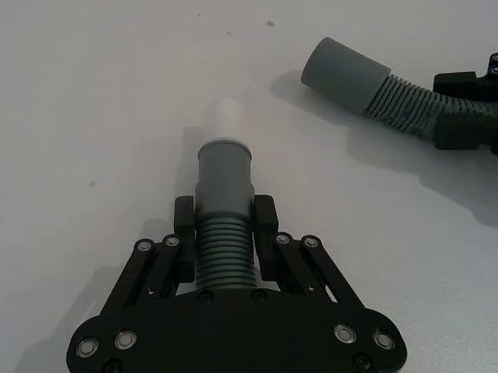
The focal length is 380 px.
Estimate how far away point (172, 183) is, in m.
0.192
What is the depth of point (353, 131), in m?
0.226
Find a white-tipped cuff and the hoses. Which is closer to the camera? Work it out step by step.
White-tipped cuff: pixel (226, 118), depth ≈ 17.4 cm
Hoses: pixel (223, 257), depth ≈ 13.9 cm
Compare the depths: 13.9 < 17.4
Closer: hoses
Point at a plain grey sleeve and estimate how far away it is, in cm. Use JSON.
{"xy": [345, 74], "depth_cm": 20.3}
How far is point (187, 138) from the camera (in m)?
0.208
